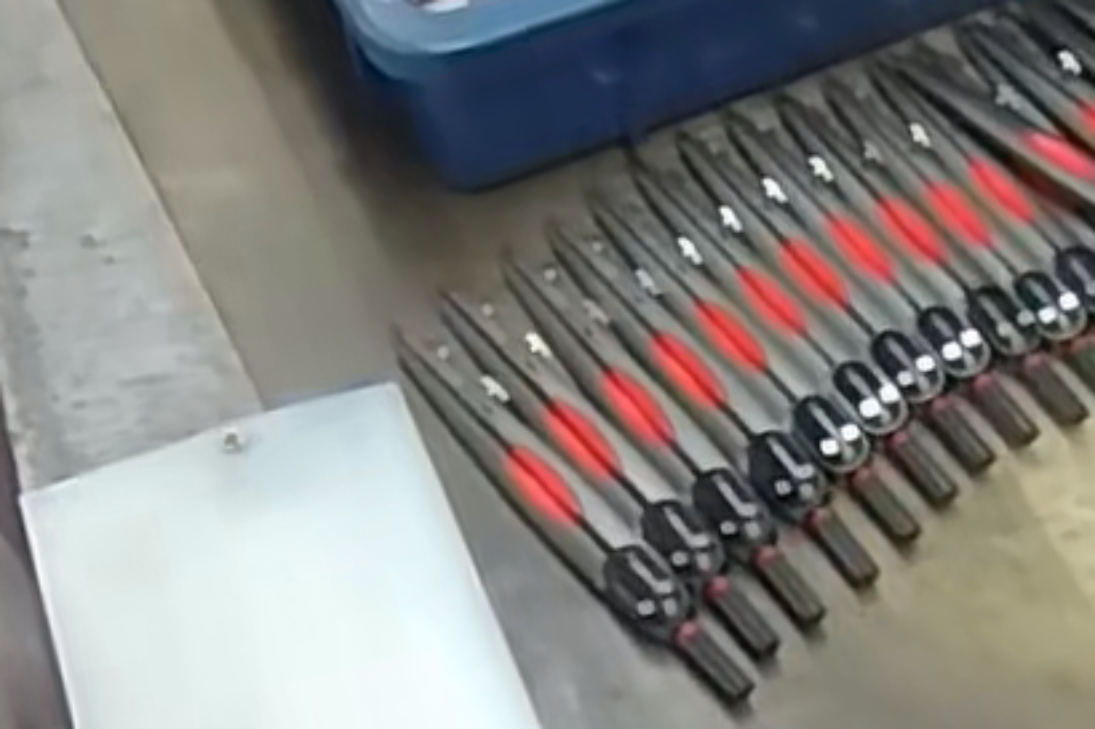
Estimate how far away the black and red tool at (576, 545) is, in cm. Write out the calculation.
Opposite edges: (399, 338), (750, 702)
Physical size across the view ≈ 12.0 cm
Apparent size = √((750 - 399)² + (702 - 338)²) = 506 px
Focal length ≈ 1730 px
Distance = focal length · physical size / apparent size = 1730 · 12.0 / 506 = 41.0 cm
